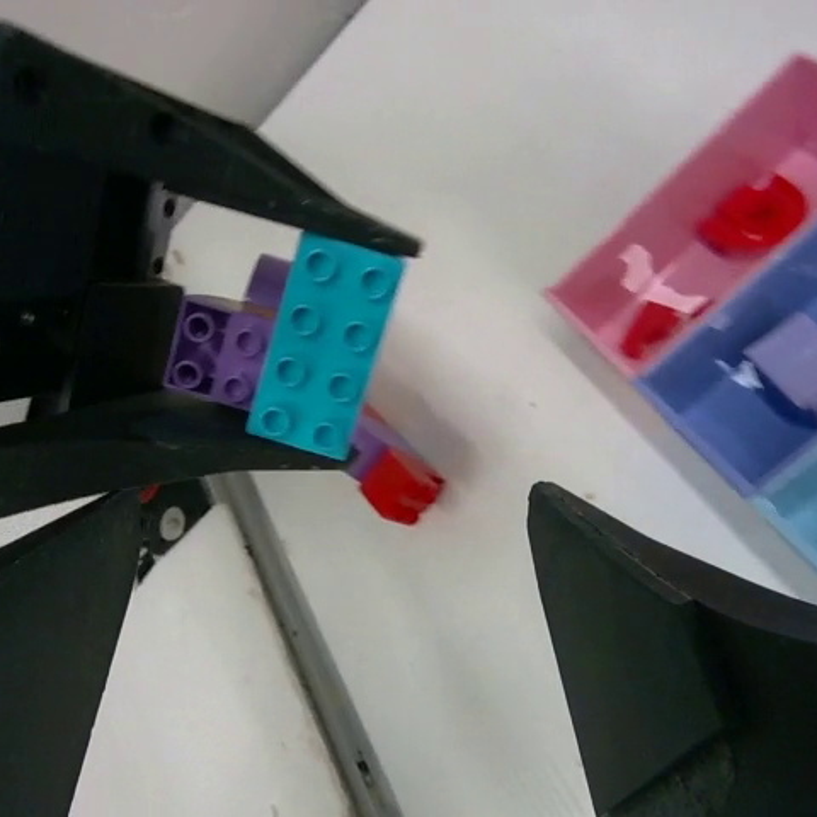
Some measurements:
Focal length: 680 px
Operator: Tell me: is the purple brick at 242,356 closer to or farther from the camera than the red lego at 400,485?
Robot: Closer
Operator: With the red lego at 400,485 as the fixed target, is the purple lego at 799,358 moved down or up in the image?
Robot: Down
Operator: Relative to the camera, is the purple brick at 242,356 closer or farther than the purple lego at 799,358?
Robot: Closer
